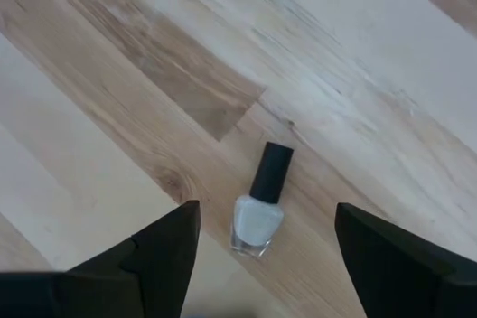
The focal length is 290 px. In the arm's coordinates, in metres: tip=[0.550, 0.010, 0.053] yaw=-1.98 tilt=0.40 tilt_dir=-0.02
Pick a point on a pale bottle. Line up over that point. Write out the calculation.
Pale bottle: at (257, 215)
Going straight down, the gripper lands at: (275, 200)
Error right in the image ≈ -0.009 m
Error up in the image ≈ -0.007 m
Image right, in the arm's axes = (cos(yaw), sin(yaw)) = (cos(-1.98), sin(-1.98)) = (-0.398, -0.917)
Image up, in the arm's axes = (-sin(yaw), cos(yaw)) = (0.917, -0.398)
Move = error right × image right + error up × image up = -0.009 × (-0.398, -0.917) + (-0.007) × (0.917, -0.398) = (-0.003, 0.011) m
New position = tip + move = (0.550, 0.010) + (-0.003, 0.011) = (0.547, 0.021) m
Length of the move = √((-0.003)² + 0.011²) = 0.011 m
Lined up already (within 0.02 m)? 0.011 < 0.02, so yes
